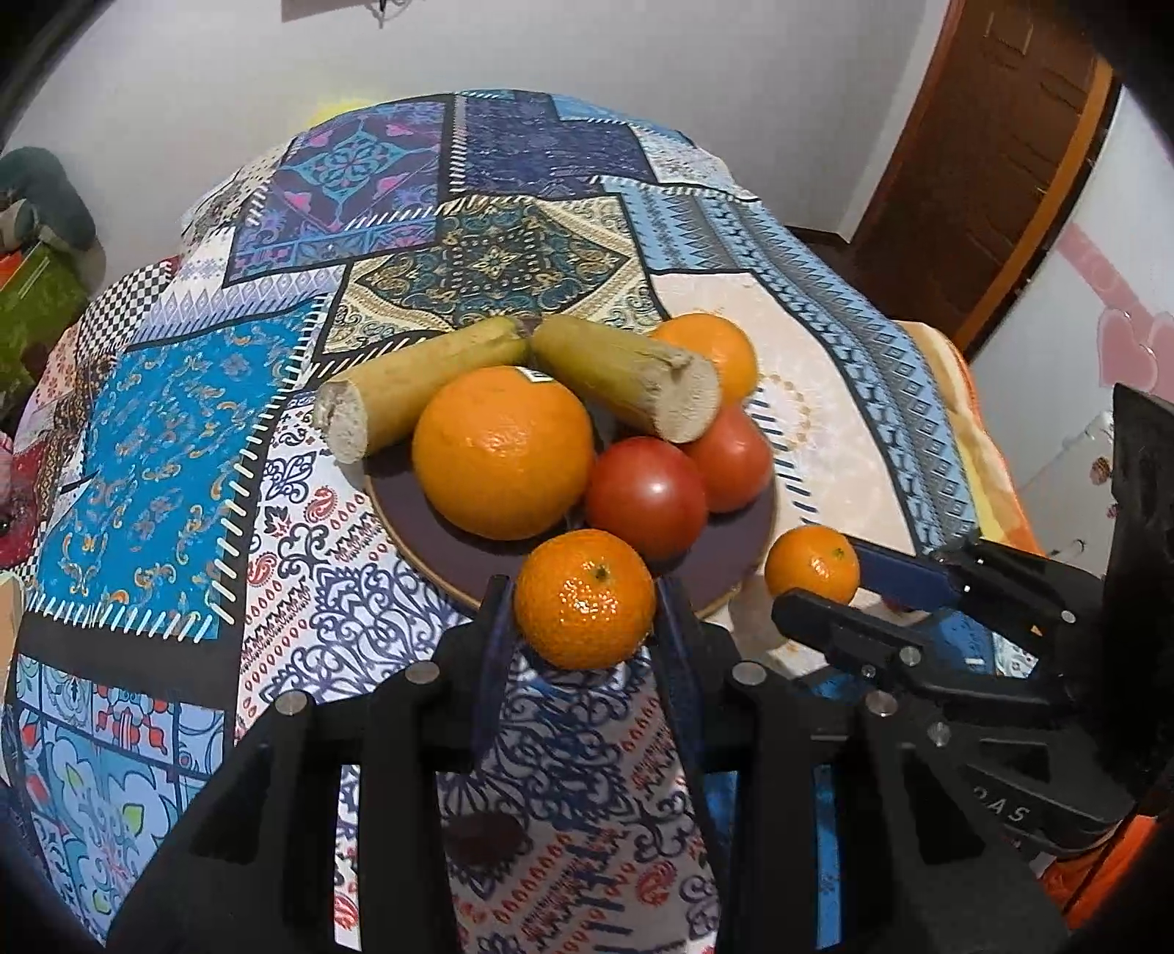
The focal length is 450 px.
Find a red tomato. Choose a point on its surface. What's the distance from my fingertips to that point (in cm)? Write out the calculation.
Where the fingertips would meet: at (587, 591), depth ≈ 13.1 cm
Red tomato: at (646, 492), depth ≈ 15.5 cm
Forward = object depth - fingertip depth = 15.5 - 13.1 = 2.4 cm
Right of the fingertips ≈ 2.0 cm
Down from the fingertips ≈ -2.8 cm
Total distance = √(forward² + right² + down²) = √(2.4² + 2.0² + (-2.8)²) = 4.2 cm
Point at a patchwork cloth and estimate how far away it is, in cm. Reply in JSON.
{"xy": [205, 564], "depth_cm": 14.2}
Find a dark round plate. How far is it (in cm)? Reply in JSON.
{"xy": [458, 561], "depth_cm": 15.5}
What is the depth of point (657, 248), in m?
0.34
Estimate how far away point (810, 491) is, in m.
0.22
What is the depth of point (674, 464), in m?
0.16
